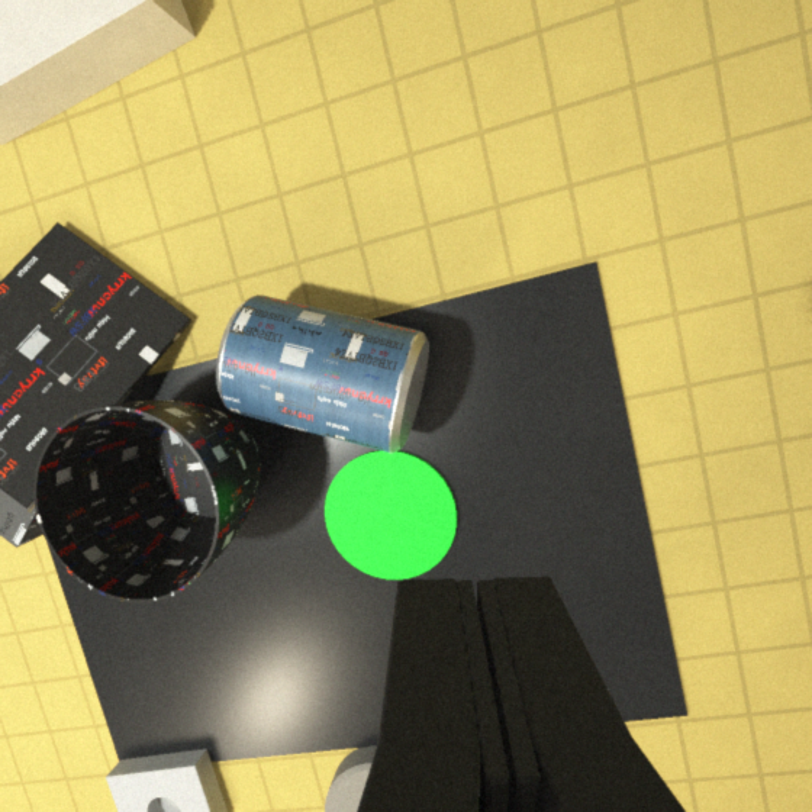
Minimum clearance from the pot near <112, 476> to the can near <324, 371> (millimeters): 11 mm
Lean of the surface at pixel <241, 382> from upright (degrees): 74 deg
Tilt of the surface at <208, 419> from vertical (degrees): 9 deg
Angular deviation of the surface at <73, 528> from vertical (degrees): 3 deg
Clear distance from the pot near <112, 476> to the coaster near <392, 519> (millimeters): 46 mm
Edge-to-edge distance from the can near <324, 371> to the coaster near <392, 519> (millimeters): 20 mm
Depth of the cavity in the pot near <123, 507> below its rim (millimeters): 93 mm
